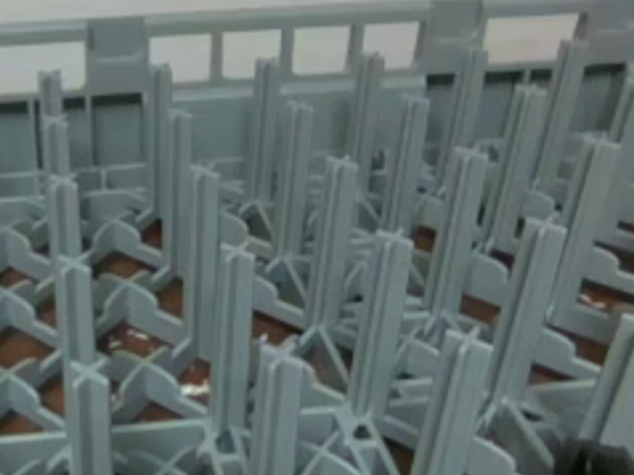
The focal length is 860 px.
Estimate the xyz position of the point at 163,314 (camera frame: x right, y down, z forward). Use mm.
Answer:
(-65, 33, 363)

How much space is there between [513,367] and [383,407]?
0.163 ft

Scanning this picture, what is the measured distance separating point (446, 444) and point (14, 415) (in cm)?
15.2

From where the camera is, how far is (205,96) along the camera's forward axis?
44.9 centimetres

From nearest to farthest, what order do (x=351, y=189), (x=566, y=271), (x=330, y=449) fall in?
1. (x=330, y=449)
2. (x=351, y=189)
3. (x=566, y=271)

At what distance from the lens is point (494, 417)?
34.1 cm

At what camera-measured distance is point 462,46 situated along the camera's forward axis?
0.501 m

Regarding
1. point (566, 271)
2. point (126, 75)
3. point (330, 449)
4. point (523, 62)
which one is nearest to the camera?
point (330, 449)

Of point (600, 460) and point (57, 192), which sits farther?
point (57, 192)

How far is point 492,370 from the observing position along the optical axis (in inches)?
13.64

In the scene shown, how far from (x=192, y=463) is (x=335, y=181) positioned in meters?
0.124

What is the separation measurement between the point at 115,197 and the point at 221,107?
73mm

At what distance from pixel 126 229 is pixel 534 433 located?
19.4 cm

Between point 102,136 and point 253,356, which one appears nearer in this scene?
point 253,356

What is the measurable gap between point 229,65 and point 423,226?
0.685 ft

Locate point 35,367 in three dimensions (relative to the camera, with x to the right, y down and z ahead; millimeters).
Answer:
(-109, 51, 325)

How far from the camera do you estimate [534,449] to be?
0.326 meters

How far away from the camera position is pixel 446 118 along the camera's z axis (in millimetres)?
488

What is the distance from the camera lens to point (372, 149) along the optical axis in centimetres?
46.5

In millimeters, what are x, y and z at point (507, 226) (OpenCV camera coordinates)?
(87, -6, 441)

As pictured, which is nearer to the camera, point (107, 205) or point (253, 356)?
point (253, 356)

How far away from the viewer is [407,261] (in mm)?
319

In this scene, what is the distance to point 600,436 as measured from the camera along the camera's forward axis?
1.090 ft
